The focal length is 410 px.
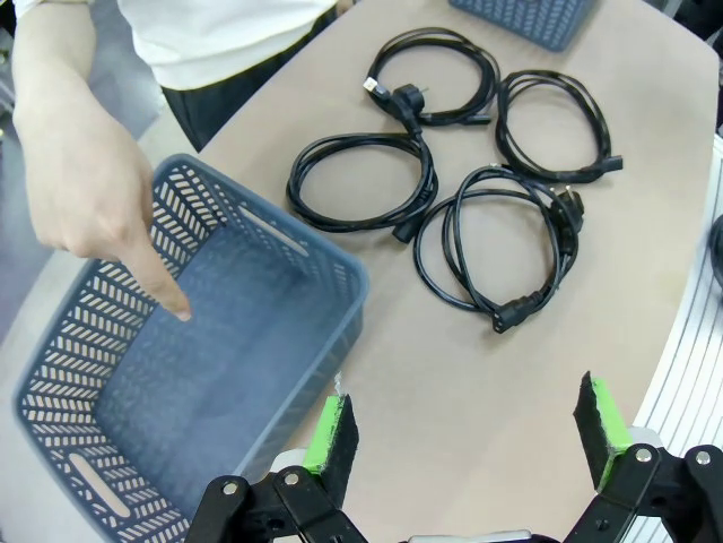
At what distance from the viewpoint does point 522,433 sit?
0.36 meters

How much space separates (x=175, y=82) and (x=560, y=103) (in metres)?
0.54

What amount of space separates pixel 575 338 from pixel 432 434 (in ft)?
0.58

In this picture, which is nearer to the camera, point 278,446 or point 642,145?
point 278,446

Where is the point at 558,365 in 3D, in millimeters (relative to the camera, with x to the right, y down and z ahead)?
(199, 89, 377)

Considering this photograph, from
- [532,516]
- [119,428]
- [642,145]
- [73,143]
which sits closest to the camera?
[73,143]

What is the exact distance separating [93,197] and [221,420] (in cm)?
26.3

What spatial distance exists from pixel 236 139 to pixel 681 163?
2.007 feet

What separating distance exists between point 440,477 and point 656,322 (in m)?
0.30

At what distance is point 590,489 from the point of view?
1.098 ft

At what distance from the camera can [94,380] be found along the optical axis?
14.66 inches

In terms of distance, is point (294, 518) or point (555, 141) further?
point (555, 141)

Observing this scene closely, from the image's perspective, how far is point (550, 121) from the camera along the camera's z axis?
0.46m

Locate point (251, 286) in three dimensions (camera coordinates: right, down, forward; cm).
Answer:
(-11.6, 0.9, 41.9)

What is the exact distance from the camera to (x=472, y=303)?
40.0 cm

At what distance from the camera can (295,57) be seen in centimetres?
52.4

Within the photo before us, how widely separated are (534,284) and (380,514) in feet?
0.91

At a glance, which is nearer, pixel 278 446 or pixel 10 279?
pixel 278 446

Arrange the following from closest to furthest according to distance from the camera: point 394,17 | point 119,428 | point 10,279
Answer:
point 119,428, point 394,17, point 10,279

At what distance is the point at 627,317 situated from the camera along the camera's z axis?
1.260 ft

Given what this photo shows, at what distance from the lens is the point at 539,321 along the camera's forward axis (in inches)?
15.42

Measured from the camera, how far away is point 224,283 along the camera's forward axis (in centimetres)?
42.2

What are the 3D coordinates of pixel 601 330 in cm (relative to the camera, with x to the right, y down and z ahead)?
(25.5, 5.6, 38.3)
